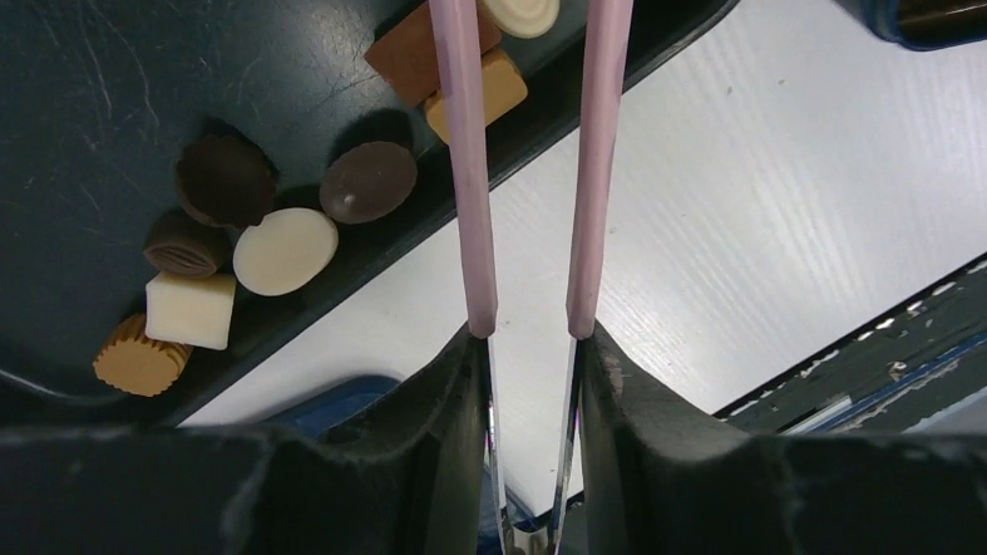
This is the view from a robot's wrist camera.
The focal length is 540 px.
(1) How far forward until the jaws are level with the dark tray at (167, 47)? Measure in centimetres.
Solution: 7.0 centimetres.
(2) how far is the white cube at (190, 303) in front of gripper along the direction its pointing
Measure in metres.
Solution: 0.029 metres.
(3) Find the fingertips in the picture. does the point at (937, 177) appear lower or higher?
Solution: Higher.
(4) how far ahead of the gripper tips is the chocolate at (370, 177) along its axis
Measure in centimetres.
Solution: 5.1 centimetres.
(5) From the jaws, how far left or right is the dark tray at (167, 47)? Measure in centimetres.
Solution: Left by 10.9 centimetres.
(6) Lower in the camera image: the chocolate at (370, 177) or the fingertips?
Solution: The fingertips.
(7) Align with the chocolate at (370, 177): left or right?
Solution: Left.
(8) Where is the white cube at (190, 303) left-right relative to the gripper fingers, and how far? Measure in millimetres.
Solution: Left by 123 millimetres.
